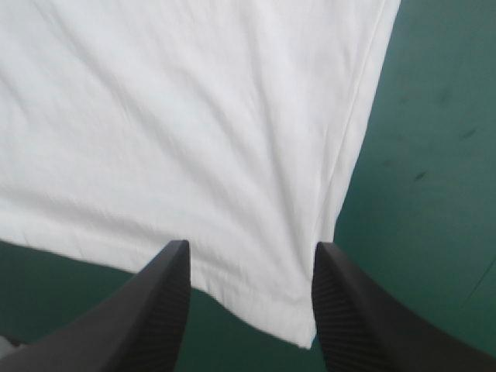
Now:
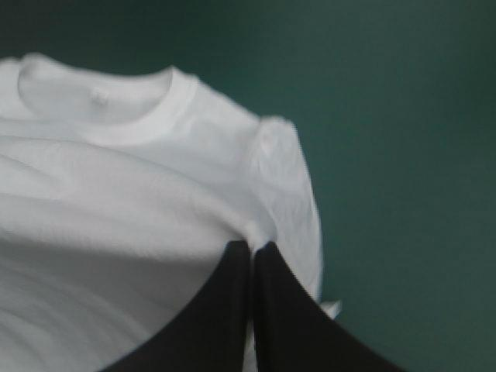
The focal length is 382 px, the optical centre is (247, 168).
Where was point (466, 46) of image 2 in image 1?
out of view
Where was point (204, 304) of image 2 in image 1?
on the gripper
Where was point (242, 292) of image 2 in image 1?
on the gripper
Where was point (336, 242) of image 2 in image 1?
out of view
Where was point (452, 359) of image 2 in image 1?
out of view
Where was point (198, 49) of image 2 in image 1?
out of view
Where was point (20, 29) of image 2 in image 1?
out of view
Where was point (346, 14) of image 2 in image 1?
out of view
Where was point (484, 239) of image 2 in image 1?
out of view
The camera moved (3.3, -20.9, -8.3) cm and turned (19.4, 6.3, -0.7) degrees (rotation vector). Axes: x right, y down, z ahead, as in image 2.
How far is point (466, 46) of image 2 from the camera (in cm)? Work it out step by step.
Same point in image 1: out of view, so can't triangulate
Depth by eye ≈ 37.4 cm
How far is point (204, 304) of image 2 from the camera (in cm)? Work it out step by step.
Same point in image 1: it moves with the camera, so can't triangulate
Depth by eye ≈ 8.2 cm
